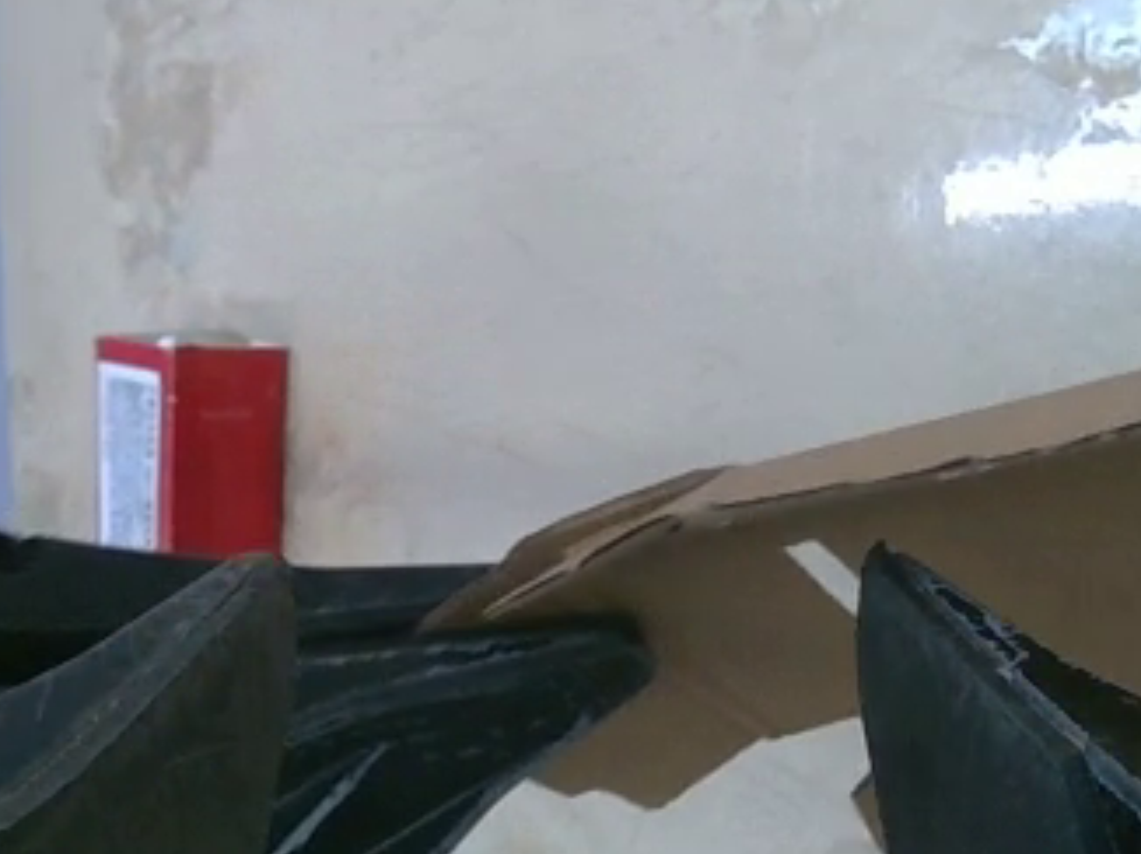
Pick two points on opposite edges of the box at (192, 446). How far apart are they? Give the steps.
Real size ≈ 6.0 cm
Endpoints: (99, 446), (285, 446)
Size in the image = 285 - 99 = 186 px
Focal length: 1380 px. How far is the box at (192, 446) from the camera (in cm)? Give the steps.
Distance from the camera = focal length × real size / size in the image = 1380 × 6.0 / 186 = 44.5 cm
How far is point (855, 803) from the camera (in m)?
0.303
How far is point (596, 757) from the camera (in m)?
0.210
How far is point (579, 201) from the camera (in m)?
0.353
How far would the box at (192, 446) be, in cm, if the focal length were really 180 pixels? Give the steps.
Distance from the camera = focal length × real size / size in the image = 180 × 6.0 / 186 = 5.8 cm
